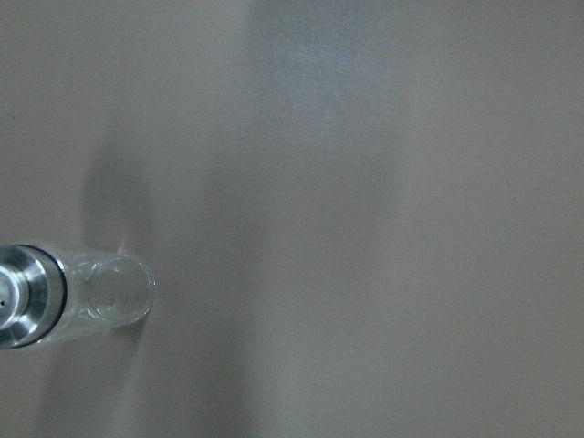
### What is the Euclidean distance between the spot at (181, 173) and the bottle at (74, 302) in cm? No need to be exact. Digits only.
18

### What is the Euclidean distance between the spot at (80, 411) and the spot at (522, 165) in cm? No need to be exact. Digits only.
45

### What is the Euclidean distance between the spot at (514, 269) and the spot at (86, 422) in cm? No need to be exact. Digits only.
40

